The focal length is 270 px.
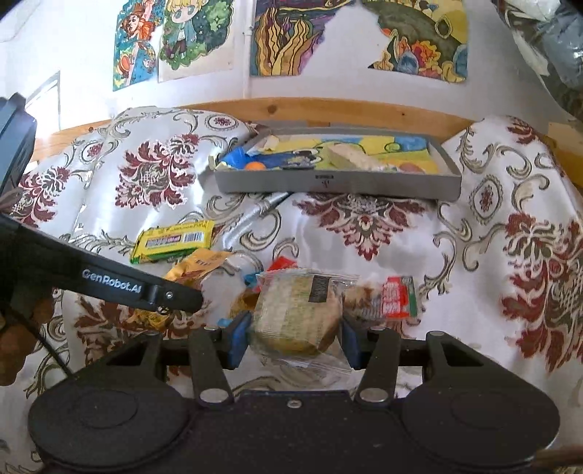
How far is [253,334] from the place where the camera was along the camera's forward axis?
121mm

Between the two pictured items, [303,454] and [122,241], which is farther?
[122,241]

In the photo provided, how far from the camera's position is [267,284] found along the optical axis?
0.139m

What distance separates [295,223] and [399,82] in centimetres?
46.0

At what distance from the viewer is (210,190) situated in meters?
0.419

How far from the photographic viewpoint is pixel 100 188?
1.085 ft

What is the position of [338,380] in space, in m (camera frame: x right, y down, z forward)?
(0.031, 0.090, 0.175)

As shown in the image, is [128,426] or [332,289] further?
[332,289]

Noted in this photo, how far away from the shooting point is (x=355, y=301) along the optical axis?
23.1 centimetres

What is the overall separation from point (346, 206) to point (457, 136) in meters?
0.293

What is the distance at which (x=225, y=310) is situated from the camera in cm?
25.4

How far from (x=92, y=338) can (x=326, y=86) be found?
0.641m

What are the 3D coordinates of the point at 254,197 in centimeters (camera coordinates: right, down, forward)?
(-5.9, -7.8, 39.1)

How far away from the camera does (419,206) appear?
321mm

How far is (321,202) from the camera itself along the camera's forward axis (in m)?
0.347

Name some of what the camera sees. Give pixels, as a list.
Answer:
- clear-wrapped cake (297,315)

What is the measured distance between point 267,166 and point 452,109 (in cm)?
44.8

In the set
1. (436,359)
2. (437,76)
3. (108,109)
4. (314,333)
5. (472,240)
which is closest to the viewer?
(436,359)
